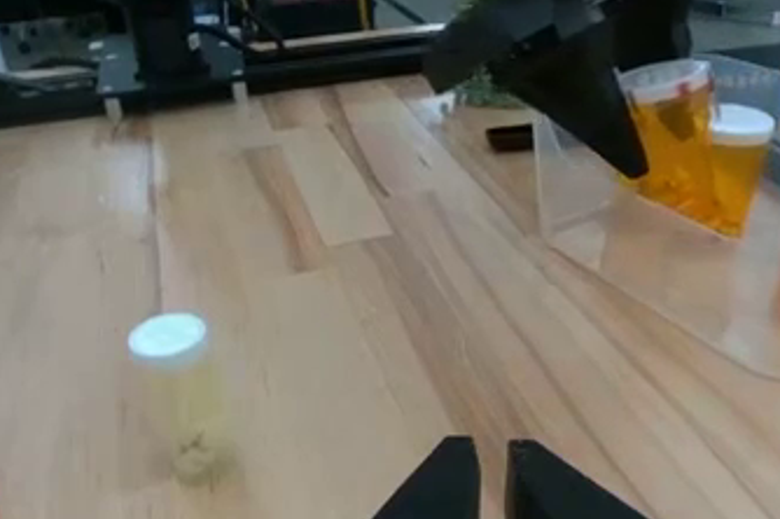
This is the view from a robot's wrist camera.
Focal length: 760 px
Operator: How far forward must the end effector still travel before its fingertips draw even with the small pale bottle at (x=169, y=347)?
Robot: 0.148 m
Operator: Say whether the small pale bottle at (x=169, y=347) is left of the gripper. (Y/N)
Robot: Y
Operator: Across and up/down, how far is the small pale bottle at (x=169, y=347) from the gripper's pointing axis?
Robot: left 0.100 m and down 0.040 m
